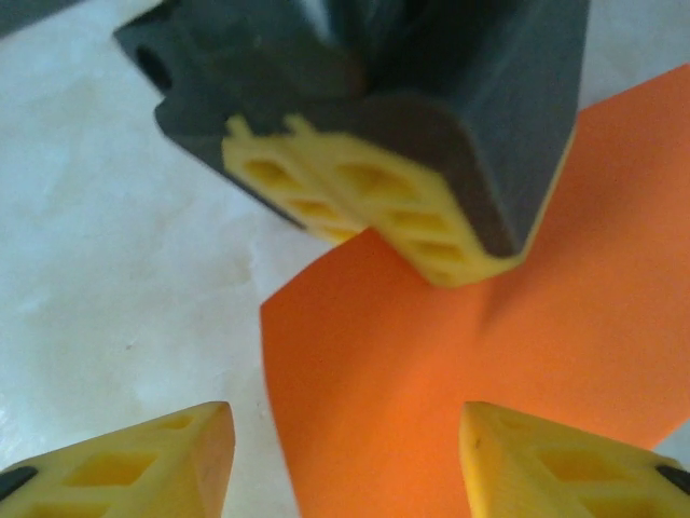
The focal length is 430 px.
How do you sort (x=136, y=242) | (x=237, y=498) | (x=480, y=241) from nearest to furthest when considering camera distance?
(x=480, y=241), (x=237, y=498), (x=136, y=242)

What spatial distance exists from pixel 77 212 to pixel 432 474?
0.426ft

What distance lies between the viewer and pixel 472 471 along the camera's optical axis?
0.281ft

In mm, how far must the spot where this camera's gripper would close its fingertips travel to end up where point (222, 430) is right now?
27

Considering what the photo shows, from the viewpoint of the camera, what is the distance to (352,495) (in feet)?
0.359

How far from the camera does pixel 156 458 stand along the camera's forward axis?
0.067 metres

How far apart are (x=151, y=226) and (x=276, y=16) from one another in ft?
0.366

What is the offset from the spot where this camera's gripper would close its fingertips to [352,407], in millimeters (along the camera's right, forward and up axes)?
(1, 20, -3)

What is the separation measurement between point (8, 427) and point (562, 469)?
12.9cm

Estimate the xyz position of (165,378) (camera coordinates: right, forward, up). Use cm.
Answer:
(-5.0, 11.7, -3.2)

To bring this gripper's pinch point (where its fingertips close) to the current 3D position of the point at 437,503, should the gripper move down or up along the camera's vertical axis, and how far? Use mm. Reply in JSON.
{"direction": "down", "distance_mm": 28}

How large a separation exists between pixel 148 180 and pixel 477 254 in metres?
0.111

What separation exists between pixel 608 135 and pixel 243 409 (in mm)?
151

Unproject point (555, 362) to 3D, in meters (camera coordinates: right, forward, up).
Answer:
(0.062, 0.125, -0.029)

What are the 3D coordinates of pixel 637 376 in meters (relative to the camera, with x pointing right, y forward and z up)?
(0.087, 0.125, -0.034)

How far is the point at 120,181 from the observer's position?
13.6 cm

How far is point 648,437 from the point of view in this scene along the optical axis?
120mm

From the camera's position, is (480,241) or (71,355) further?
(71,355)

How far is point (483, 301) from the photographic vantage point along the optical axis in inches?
4.97

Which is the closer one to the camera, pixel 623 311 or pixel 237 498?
pixel 237 498

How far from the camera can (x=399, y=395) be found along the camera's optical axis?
116mm

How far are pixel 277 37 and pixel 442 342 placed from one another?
10.1cm

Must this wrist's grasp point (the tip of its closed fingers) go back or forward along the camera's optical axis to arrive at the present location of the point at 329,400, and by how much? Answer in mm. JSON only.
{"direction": "forward", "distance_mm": 20}

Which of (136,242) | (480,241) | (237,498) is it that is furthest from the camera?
(136,242)

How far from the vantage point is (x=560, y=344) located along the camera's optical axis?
12.6cm

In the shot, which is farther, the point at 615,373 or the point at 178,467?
the point at 615,373

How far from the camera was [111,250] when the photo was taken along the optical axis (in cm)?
12.7
